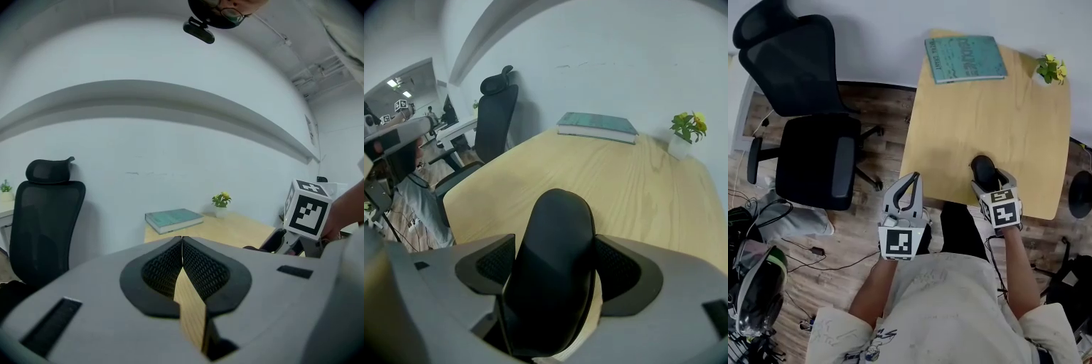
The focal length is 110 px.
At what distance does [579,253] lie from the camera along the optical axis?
88 millimetres

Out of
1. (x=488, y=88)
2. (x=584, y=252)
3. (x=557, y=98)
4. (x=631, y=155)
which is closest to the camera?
(x=584, y=252)

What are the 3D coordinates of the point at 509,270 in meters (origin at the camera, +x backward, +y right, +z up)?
(-0.092, -0.038, -0.088)

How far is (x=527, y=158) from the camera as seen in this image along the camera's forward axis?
0.279 meters

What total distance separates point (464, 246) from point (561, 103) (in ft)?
2.218

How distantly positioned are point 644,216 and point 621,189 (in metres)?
0.060

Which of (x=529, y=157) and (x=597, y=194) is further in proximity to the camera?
(x=529, y=157)

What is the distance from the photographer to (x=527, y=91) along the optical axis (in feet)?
2.022

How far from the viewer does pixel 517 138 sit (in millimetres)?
1040

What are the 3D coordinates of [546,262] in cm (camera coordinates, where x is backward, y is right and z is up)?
(-8.6, 0.0, -7.2)

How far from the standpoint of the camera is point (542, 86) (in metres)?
0.524

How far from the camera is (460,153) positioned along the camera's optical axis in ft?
8.163

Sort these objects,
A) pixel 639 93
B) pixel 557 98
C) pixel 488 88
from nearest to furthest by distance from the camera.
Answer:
pixel 639 93 < pixel 557 98 < pixel 488 88

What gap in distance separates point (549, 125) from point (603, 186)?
0.637m

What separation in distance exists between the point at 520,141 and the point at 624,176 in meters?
1.023

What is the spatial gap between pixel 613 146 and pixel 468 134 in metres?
2.960

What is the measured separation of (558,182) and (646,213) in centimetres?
15.9

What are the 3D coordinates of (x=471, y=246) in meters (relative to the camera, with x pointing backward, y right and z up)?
(-0.071, -0.059, -0.050)

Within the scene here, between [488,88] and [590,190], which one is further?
[488,88]

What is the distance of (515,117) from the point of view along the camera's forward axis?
86.2 centimetres

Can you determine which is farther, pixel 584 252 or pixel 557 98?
pixel 557 98

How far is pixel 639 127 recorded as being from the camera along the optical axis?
0.337 metres

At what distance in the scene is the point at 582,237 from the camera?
0.313 ft
